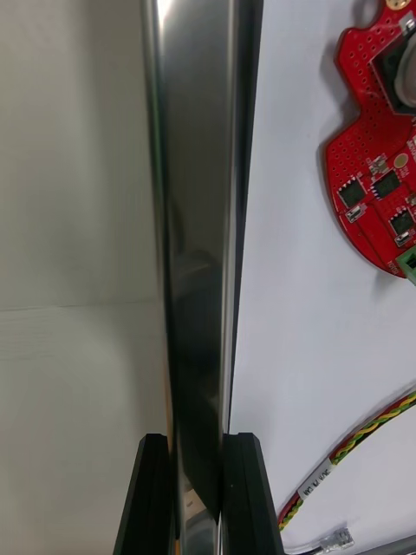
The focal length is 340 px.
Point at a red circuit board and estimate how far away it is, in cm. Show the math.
Position in the image: (372, 191)
Edges: (369, 25), (369, 261)
Apparent span = 261 - 25 = 236 px
Physical span: about 6.6 cm
Depth = focal length * physical span / apparent span = 340 * 6.6 / 236 = 9.5 cm
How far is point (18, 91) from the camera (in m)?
0.075
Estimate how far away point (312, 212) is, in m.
0.103
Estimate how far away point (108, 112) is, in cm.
8.0
